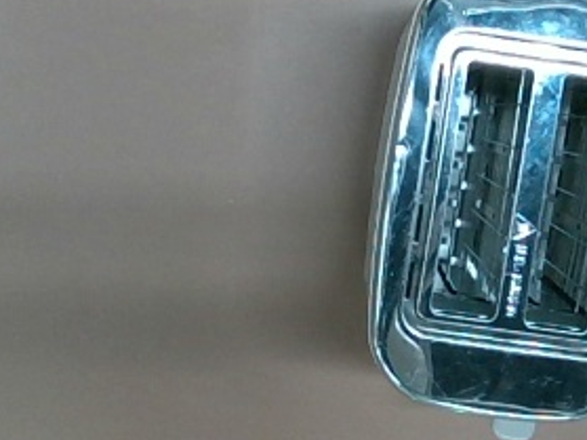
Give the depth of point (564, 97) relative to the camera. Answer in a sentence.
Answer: I'd say 43 centimeters.
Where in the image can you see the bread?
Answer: I don't see any bread in this image.
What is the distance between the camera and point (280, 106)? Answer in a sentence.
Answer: The depth is 61 centimeters.
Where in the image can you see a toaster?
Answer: (527, 215)
